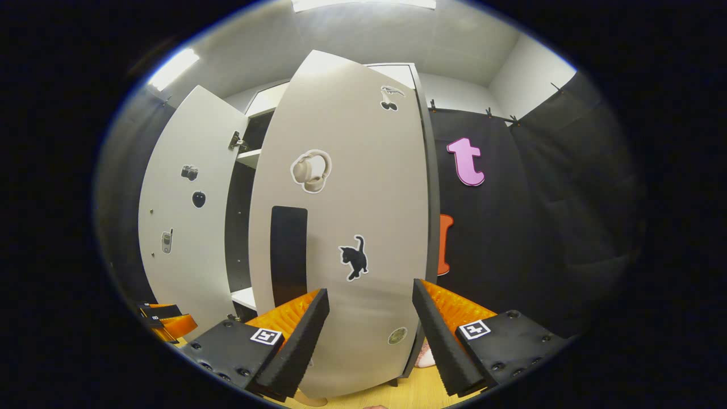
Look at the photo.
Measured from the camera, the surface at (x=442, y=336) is 65 millimeters away.
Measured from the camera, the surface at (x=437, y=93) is 1241 millimeters away.
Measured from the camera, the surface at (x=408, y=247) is 258 millimeters away.
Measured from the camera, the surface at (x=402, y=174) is 270 millimeters away.
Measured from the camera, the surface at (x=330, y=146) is 217 millimeters away.
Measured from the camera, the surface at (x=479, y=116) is 808 millimeters away.
